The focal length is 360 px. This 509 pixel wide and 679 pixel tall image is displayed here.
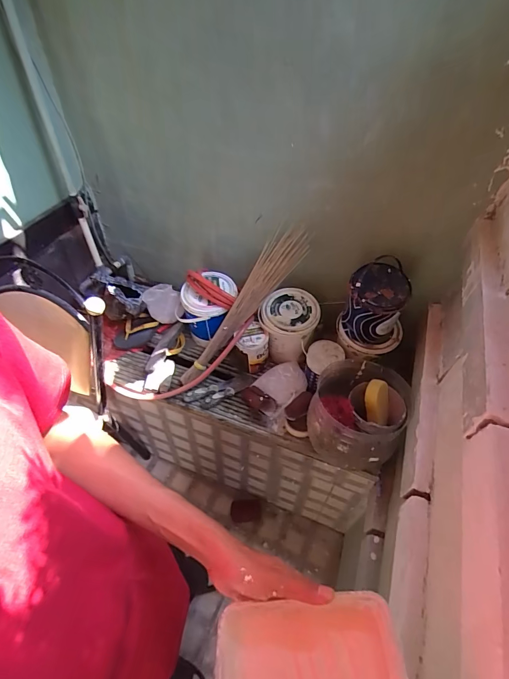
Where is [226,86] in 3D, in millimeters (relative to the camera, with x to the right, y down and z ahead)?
(-63, -566, 808)

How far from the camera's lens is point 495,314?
621 mm

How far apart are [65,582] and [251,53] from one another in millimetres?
849

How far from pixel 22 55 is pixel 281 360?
105.7 centimetres

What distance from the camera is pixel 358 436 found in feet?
2.780

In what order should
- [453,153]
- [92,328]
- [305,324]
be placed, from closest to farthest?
[453,153], [92,328], [305,324]

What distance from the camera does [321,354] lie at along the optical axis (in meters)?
1.046

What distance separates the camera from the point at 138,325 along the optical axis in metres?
1.274

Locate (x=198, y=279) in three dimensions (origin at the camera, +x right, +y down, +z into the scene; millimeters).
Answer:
(-169, -180, 1091)

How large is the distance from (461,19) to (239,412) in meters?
0.991

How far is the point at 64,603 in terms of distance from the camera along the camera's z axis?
11.57 inches

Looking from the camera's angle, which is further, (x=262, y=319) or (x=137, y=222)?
(x=137, y=222)

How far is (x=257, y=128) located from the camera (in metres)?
0.876

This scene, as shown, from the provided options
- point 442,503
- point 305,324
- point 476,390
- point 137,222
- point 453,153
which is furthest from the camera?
point 137,222

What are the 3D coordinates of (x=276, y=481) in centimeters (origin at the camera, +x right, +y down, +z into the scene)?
(7.7, 48.7, 124.5)

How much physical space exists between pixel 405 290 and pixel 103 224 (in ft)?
3.353

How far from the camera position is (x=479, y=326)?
0.619 metres

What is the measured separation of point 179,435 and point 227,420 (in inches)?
10.73

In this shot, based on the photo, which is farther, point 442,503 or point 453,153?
point 453,153

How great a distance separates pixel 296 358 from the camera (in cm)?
116.6

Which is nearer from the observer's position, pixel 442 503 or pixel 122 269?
pixel 442 503

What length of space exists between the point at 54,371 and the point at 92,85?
3.301ft

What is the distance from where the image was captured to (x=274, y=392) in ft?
3.512
